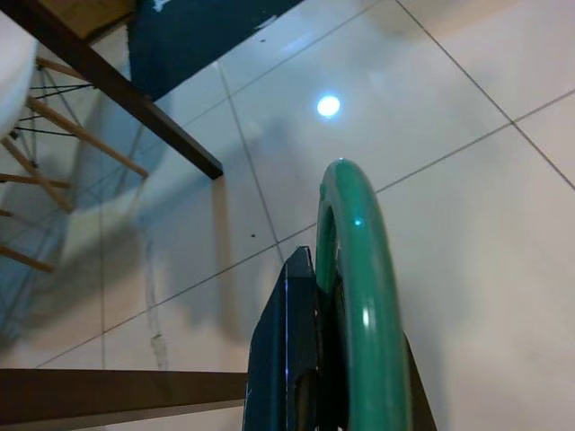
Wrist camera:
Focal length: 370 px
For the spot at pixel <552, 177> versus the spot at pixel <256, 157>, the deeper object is the spot at pixel <256, 157>.
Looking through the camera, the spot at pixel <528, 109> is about 748 mm away.
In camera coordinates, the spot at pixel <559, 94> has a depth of 735 mm.
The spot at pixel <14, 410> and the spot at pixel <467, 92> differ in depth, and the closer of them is the spot at pixel <14, 410>.
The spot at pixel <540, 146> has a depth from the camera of 708 mm.
